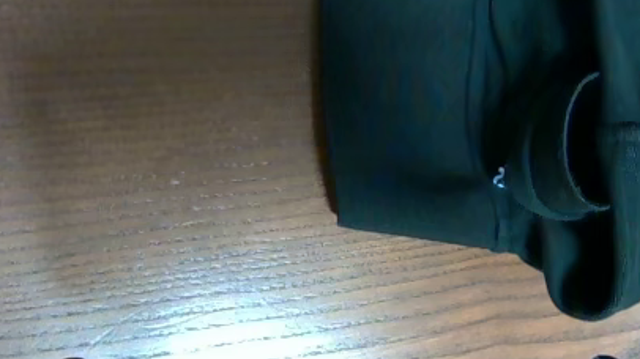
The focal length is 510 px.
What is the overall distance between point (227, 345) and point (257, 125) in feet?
0.256

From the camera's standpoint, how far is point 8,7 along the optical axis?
6.32 inches

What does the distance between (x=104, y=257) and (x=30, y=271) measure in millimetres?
22

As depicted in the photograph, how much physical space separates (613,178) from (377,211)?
82 millimetres

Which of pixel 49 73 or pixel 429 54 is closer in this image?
pixel 49 73

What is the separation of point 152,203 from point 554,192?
13.6 cm

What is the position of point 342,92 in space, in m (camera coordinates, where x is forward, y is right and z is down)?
(0.187, 0.008, -0.031)

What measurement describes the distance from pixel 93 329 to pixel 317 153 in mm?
96

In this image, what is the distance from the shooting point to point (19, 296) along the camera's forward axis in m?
0.162

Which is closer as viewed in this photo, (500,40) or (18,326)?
(18,326)

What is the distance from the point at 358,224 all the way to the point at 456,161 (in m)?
0.045

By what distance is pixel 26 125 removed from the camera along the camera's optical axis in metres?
0.162

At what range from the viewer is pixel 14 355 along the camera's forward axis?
0.530 feet

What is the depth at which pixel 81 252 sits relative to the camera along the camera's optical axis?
16.6 centimetres

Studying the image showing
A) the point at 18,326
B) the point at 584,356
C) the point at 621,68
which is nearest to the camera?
the point at 18,326

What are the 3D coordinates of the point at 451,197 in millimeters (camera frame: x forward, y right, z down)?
(194, 50, 7)

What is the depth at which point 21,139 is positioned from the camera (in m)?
0.162

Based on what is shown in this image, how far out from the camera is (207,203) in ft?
0.577

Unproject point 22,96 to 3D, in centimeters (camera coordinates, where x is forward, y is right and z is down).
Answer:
(16.2, -9.1, -2.5)

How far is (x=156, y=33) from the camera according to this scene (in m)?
0.171

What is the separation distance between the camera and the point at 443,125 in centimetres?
19.5

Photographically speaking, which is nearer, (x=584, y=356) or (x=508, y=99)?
(x=508, y=99)

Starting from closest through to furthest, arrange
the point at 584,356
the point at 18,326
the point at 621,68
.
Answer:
the point at 18,326, the point at 621,68, the point at 584,356
